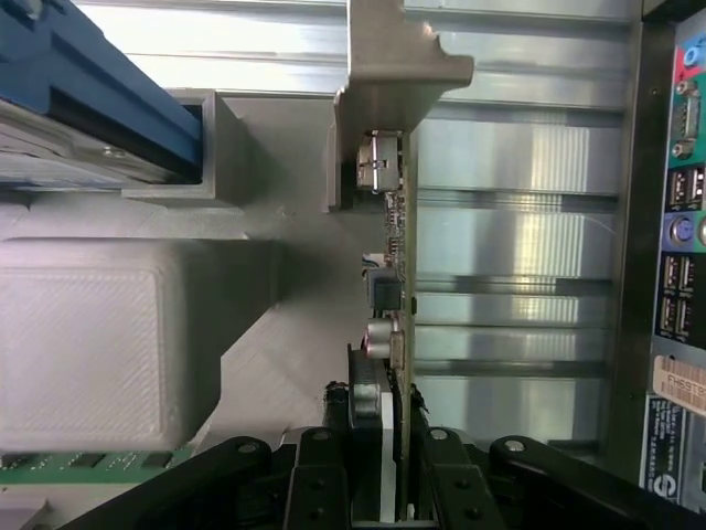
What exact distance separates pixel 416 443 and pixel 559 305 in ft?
0.417

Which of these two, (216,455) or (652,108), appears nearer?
(216,455)

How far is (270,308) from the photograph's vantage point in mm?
196

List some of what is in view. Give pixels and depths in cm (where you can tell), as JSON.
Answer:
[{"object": "gpu", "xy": [399, 276], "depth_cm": 12.1}, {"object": "metal bracket", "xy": [397, 65]}]

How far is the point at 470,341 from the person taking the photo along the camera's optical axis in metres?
0.205

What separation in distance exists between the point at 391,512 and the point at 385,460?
0.050ft

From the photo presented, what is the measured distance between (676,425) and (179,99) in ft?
0.810

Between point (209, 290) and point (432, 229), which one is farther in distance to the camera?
point (432, 229)

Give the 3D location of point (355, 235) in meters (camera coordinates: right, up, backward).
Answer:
(0.002, 0.015, -0.195)

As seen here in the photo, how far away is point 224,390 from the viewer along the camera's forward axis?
19.8 centimetres

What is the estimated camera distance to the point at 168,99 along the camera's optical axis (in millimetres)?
125

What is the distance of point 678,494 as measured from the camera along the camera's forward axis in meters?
0.195

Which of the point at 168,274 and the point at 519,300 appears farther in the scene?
the point at 519,300

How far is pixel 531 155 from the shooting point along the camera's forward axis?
7.83 inches

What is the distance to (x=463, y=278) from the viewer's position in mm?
203

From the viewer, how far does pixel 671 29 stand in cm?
18.0

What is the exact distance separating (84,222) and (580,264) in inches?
8.93

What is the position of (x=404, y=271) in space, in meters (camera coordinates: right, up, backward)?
(0.014, 0.000, -0.115)
